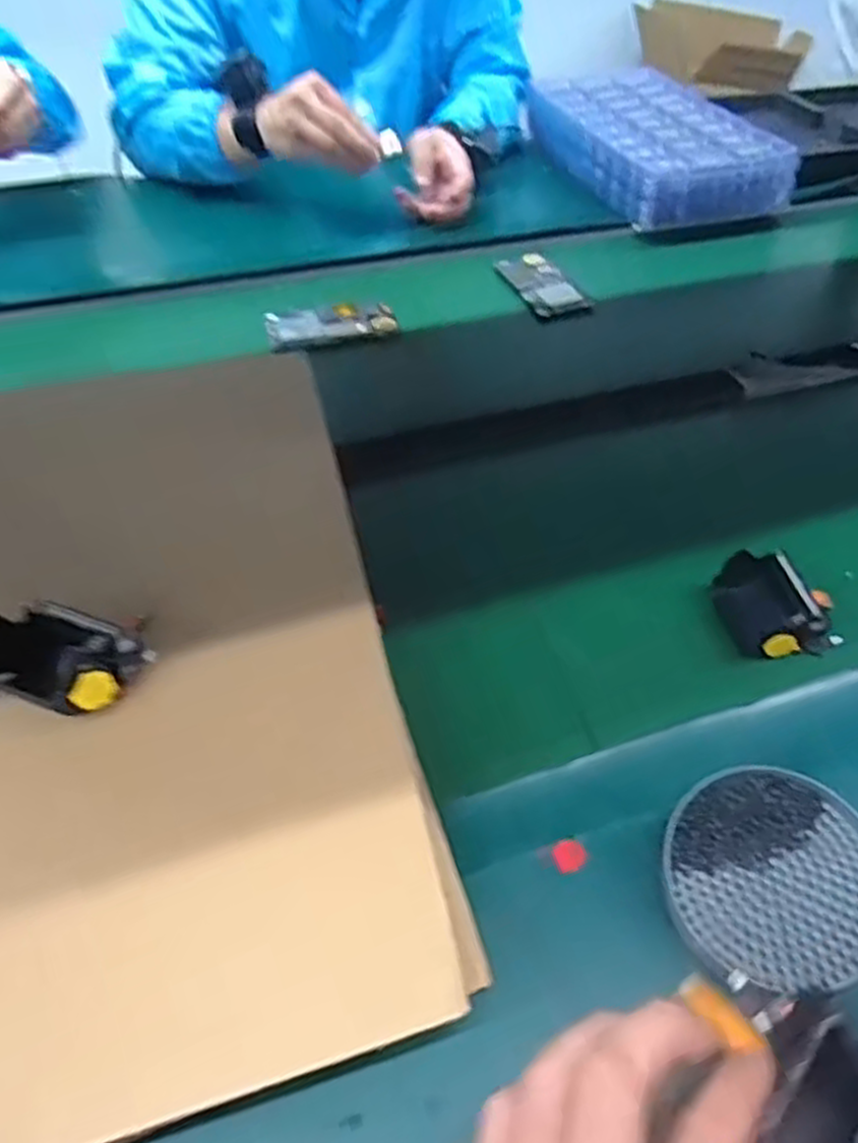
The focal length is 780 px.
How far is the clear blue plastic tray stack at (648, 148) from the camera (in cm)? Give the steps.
Edge pixels: (535, 82), (774, 215)
Real span ≈ 36.9 cm
Span in pixels = √((774 - 535)² + (215 - 82)²) = 274 px
Distance from the camera = focal length · real span / span in pixels = 780 · 36.9 / 274 = 105.0 cm
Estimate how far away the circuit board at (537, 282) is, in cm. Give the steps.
Edge pixels: (495, 263), (591, 307)
Real span ≈ 11.5 cm
Span in pixels = √((591 - 495)² + (307 - 263)²) = 106 px
Distance from the camera = focal length · real span / span in pixels = 780 · 11.5 / 106 = 84.6 cm
